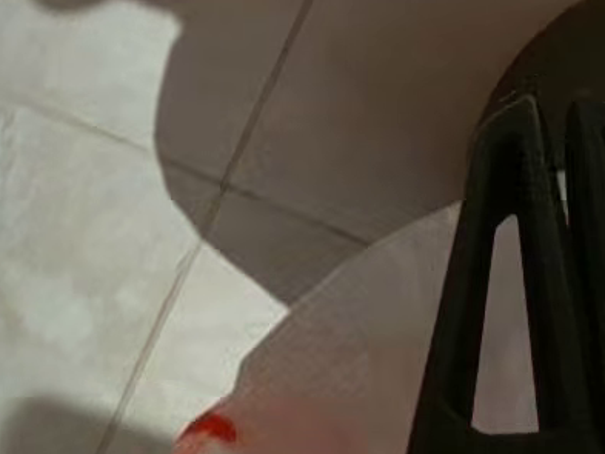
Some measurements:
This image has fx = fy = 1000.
Q: Quick one: depth of the spot at pixel (122, 420)?
A: 495 millimetres
Q: how far between the spot at pixel (176, 387) and the spot at pixel (545, 65)
A: 225 millimetres
Q: From the spot at pixel (122, 420), how far is the spot at pixel (128, 240)?
A: 93 millimetres
Q: Could you estimate how far the spot at pixel (176, 387) is from the camera?
A: 485 millimetres
Q: Would you say the spot at pixel (176, 251) lies more than 300 millimetres from where the camera is? Write 1 for yes and 0 for no.
A: 1
Q: Estimate depth: the spot at pixel (128, 240).
A: 455 millimetres
